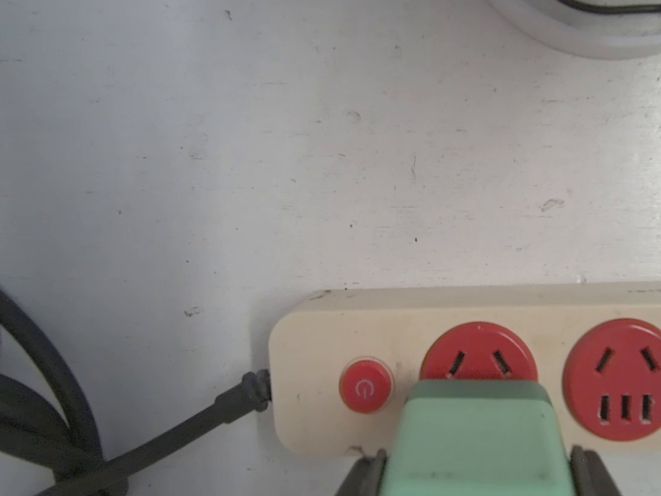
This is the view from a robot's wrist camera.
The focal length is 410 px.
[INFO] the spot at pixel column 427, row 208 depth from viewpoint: 145 millimetres
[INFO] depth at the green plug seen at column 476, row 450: 81 millimetres
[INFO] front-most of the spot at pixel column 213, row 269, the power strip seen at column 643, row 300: the power strip seen at column 643, row 300
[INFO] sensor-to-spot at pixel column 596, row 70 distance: 122 millimetres
